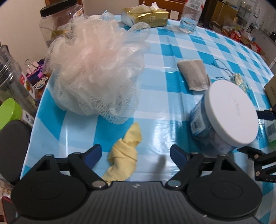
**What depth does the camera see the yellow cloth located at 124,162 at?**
The yellow cloth located at 124,162 lies at roughly 13.3 cm from the camera.

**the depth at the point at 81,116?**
The distance between the camera and the point at 81,116 comes out to 18.7 cm.

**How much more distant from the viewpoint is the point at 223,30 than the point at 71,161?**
Along the optical axis, the point at 223,30 is offset behind the point at 71,161 by 211.9 cm.

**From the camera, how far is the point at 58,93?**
Measured from the camera, the point at 58,93 is 13.5 cm away.

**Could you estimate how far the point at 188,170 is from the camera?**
The camera is separated from the point at 188,170 by 6.8 cm.

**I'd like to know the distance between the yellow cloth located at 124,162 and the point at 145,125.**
The vector from the yellow cloth located at 124,162 to the point at 145,125 has a length of 7.1 cm.

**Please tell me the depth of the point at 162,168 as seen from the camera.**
The depth of the point at 162,168 is 16.0 cm.

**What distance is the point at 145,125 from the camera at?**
Along the camera's viewing axis, the point at 145,125 is 18.8 cm out.

